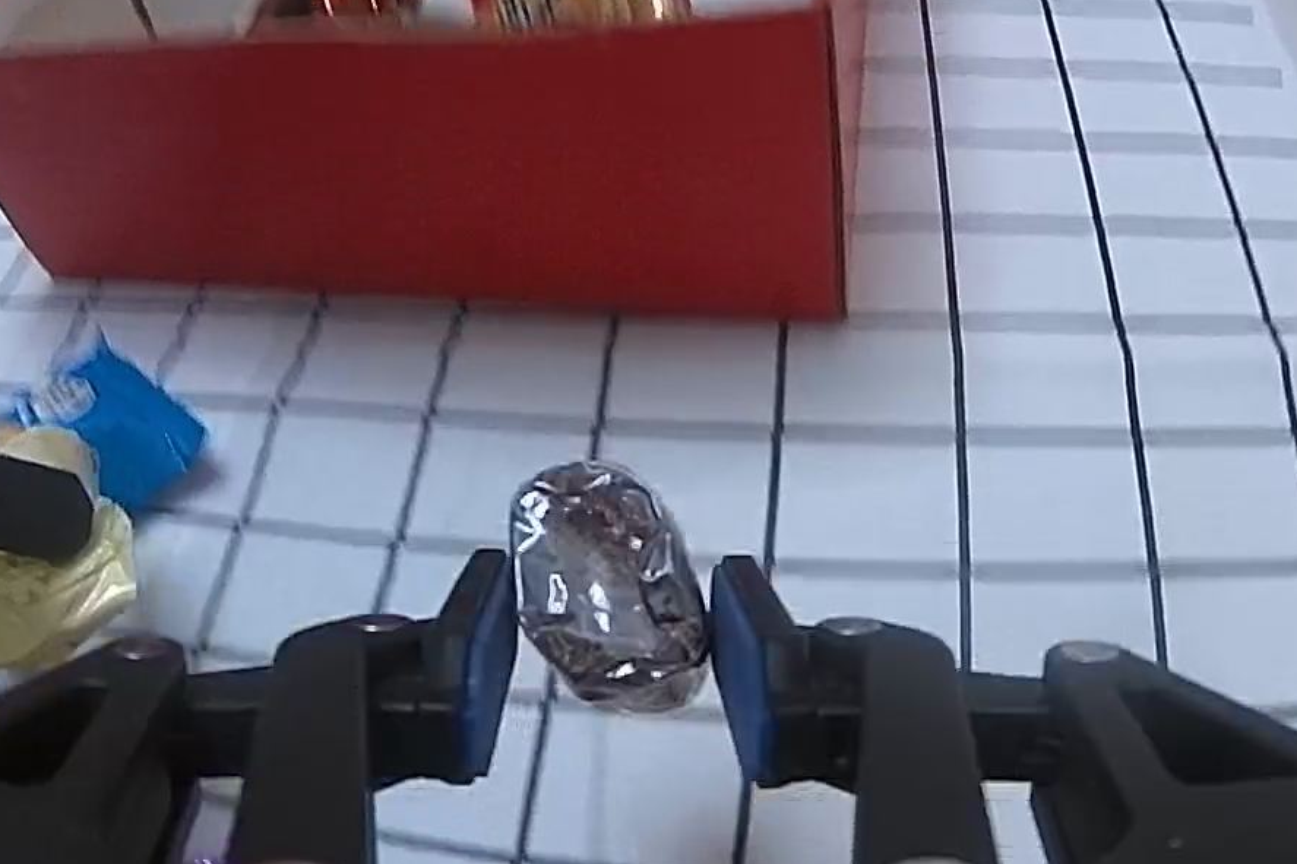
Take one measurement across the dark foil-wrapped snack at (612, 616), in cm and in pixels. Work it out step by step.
Actual size ≈ 3.3 cm
Opposite edges: (590, 460), (626, 711)
Size in the image = √((626 - 590)² + (711 - 460)²) = 254 px
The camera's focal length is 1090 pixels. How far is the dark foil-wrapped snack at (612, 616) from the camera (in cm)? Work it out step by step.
Distance from the camera = focal length × actual size / size in the image = 1090 × 3.3 / 254 = 14.2 cm
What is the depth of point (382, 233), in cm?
30.1
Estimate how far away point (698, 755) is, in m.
0.228
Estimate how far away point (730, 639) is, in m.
0.120
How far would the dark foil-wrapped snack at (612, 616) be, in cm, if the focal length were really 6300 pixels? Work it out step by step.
Distance from the camera = focal length × actual size / size in the image = 6300 × 3.3 / 254 = 81.9 cm
